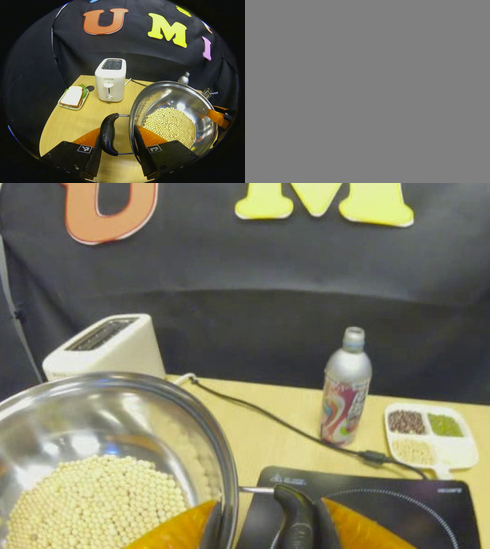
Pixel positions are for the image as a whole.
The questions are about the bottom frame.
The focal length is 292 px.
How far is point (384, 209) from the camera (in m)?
0.436
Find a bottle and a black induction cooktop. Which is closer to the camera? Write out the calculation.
Bottle: pixel (346, 386), depth ≈ 37.7 cm
Black induction cooktop: pixel (407, 512), depth ≈ 28.1 cm
Depths: 28.1 < 37.7
Closer to the camera: black induction cooktop
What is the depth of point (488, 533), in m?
0.257
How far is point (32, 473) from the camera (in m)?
0.194
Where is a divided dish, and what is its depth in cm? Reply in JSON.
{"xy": [466, 452], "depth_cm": 38.2}
